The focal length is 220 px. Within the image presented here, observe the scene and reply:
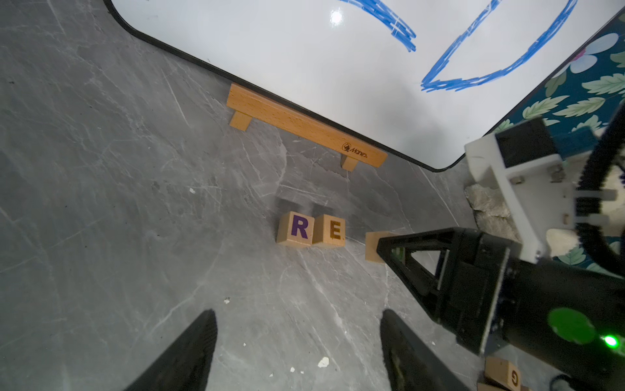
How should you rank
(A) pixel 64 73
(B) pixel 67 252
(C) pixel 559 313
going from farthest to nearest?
(A) pixel 64 73 > (B) pixel 67 252 > (C) pixel 559 313

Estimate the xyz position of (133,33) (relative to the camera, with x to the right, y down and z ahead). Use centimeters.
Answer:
(-13.7, -12.5, 17.8)

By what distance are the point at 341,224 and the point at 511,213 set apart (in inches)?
5.56

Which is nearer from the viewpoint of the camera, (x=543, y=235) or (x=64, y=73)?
(x=543, y=235)

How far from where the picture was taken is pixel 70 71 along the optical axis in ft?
0.645

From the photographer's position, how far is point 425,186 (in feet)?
1.271

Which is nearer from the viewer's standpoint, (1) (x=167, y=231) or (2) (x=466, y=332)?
(2) (x=466, y=332)

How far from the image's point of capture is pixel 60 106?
0.187 m

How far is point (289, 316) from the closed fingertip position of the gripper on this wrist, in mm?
145

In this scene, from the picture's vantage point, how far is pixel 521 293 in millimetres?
123

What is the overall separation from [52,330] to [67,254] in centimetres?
4.9

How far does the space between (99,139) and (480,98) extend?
392 millimetres

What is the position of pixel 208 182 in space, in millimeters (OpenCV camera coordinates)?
(-96, -14, 224)

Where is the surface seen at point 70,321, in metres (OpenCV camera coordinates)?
(-0.166, 0.083, 0.156)

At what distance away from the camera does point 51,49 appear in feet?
0.639

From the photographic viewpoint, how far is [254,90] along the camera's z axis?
0.712 feet

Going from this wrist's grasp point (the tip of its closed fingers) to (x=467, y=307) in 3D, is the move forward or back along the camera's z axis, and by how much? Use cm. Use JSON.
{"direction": "forward", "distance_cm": 3.3}

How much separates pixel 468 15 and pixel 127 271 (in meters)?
0.357

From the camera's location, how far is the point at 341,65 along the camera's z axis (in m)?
0.211

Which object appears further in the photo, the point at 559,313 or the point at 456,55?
the point at 456,55

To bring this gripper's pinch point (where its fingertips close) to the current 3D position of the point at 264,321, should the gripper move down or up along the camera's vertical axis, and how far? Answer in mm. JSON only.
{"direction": "down", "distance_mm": 63}

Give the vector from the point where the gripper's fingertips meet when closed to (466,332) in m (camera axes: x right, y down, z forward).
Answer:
(0.095, 0.023, 0.031)

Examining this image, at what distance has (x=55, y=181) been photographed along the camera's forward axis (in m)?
0.172

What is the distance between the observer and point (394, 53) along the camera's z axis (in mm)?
209

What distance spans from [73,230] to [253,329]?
0.165m

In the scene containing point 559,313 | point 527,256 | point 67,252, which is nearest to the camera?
point 559,313

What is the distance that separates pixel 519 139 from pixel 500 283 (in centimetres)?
9.2
